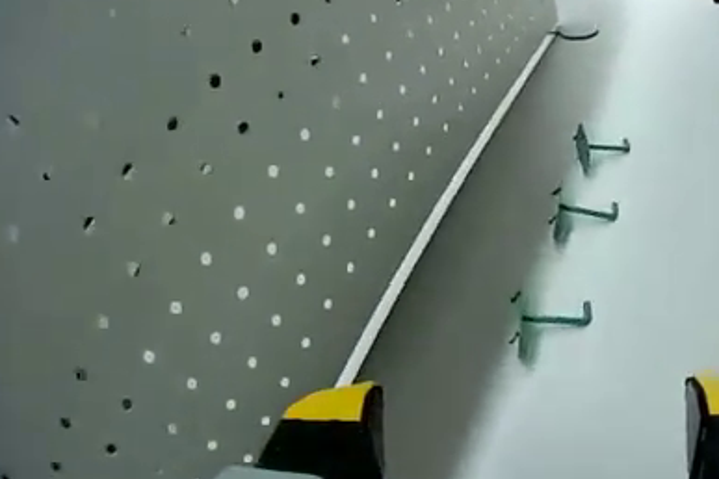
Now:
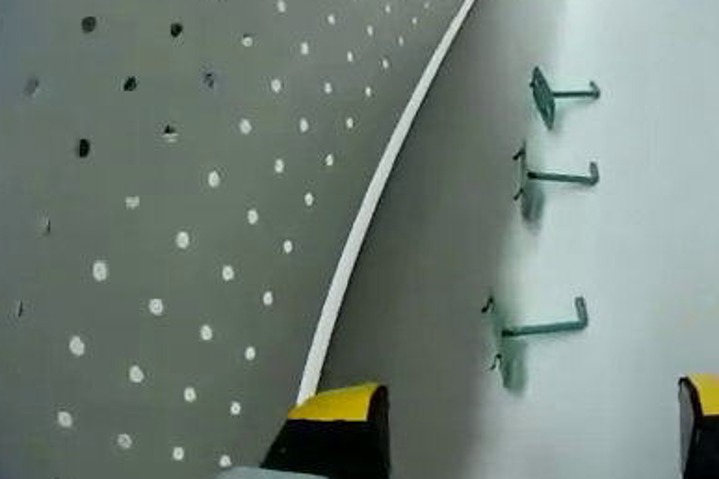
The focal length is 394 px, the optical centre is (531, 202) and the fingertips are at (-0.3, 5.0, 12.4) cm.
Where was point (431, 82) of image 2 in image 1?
[490, 137]
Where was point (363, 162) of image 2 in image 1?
[417, 208]
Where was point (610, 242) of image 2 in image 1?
[620, 263]
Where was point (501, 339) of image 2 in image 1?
[521, 322]
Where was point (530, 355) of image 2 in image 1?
[544, 340]
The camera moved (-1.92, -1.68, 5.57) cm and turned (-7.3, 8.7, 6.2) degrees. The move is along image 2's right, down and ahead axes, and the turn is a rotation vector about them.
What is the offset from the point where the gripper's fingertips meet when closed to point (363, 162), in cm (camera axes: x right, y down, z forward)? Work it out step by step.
Match in image 1: (417, 208)
Lens distortion: too large to triangulate
Estimated depth ~ 21.1 cm
Right of the camera ~ -9.7 cm
Down from the camera ~ -2.3 cm
From the fingertips = (right, down, depth) - fingertips = (-9.7, -2.3, 21.1) - (-0.3, 5.0, 12.4) = (-9.4, -7.3, 8.7) cm
Would the fingertips close on that exact spot? no
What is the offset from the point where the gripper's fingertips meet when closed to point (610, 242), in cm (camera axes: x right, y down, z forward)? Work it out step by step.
Match in image 1: (620, 263)
Lens distortion: small
Corrected for the turn = (620, 263) rotated by (7.3, -8.7, -6.2) degrees = (561, 205)
Disparity in x = 561 - 610 = -49 px
Pixels from centre = 561 - 531 = 30 px
Depth = (focal length * move right - pixels from centre * move ahead) / disparity = (394 * (-1.92) - 30 * 5.57) / (-49) = (-756.48 - 167.1) / (-49) = -923.58 / (-49) = 18.8 cm
Right of the camera = (x - centre x) * depth / focal length = (610 - 531) * 18.8 / 394 = 3.8 cm
Down from the camera = (y - centre y) * depth / focal length = (242 - 202) * 18.8 / 394 = 1.9 cm
From the fingertips = (right, down, depth) - fingertips = (3.8, 1.9, 18.8) - (-0.3, 5.0, 12.4) = (4.1, -3.1, 6.4) cm
Would the fingertips close on that exact spot? no
